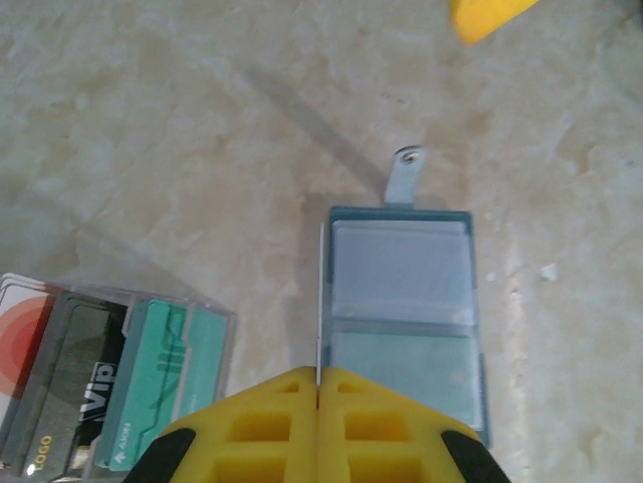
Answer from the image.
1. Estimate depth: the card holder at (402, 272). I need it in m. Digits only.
0.272
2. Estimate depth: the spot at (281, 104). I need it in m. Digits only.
0.334
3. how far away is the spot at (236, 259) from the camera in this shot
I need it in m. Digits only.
0.287
